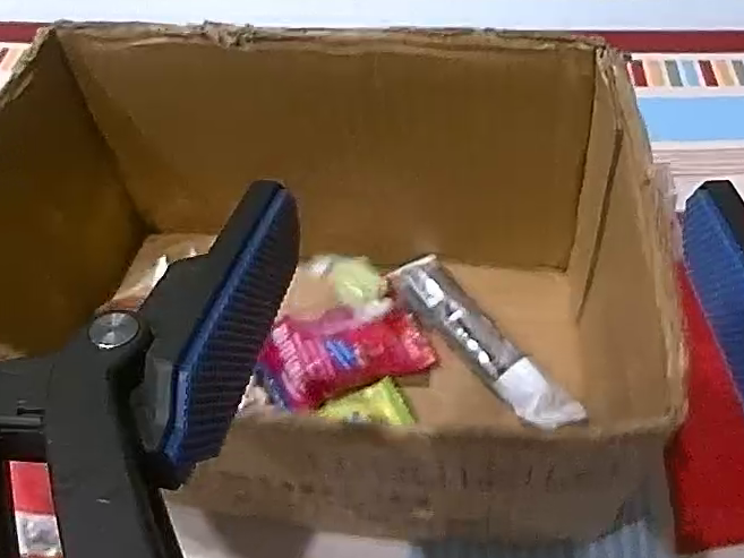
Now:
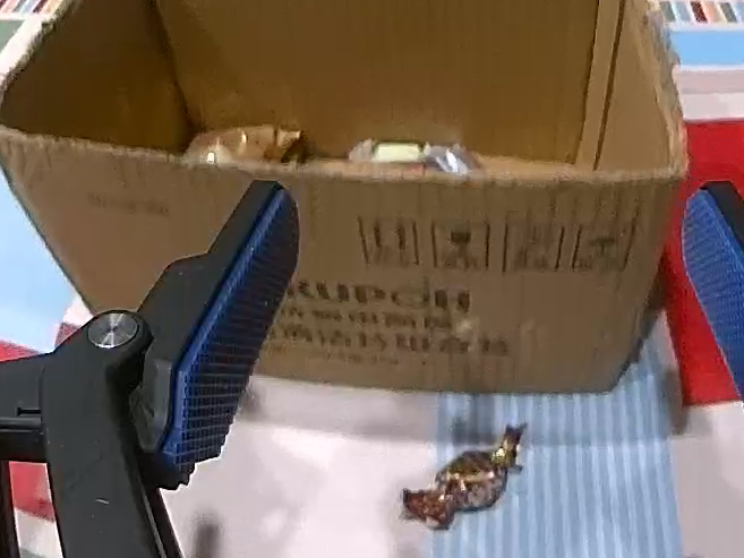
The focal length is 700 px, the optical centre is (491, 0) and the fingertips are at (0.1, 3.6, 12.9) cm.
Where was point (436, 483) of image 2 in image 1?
out of view
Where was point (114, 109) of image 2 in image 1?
[44, 222]
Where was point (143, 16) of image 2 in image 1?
[75, 116]
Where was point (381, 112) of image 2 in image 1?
[349, 213]
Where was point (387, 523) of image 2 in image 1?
out of view
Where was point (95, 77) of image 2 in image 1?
[21, 198]
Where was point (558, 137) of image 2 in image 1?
[548, 243]
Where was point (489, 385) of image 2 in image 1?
[464, 534]
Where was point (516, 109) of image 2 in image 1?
[500, 217]
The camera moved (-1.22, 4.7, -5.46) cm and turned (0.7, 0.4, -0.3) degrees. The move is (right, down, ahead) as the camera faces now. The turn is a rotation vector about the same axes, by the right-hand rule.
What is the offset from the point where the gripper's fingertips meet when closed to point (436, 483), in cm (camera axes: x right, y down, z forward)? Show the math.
In image 1: out of view, so can't triangulate
Depth by eye ≈ 23.5 cm
Right of the camera ≈ -2.2 cm
Down from the camera ≈ 19.7 cm
From the fingertips = (right, down, depth) - fingertips = (-2.2, 19.7, 23.5) - (0.1, 3.6, 12.9) = (-2.3, 16.1, 10.6) cm
If I closed now, would that point be between the fingertips? no
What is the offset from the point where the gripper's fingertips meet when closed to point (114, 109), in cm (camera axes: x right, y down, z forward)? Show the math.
In image 1: (44, 222)
Lens distortion: too large to triangulate
Depth by eye ≈ 28.5 cm
Right of the camera ≈ -17.3 cm
Down from the camera ≈ 5.0 cm
From the fingertips = (right, down, depth) - fingertips = (-17.3, 5.0, 28.5) - (0.1, 3.6, 12.9) = (-17.4, 1.4, 15.6) cm
If I closed now, would that point be between the fingertips? no
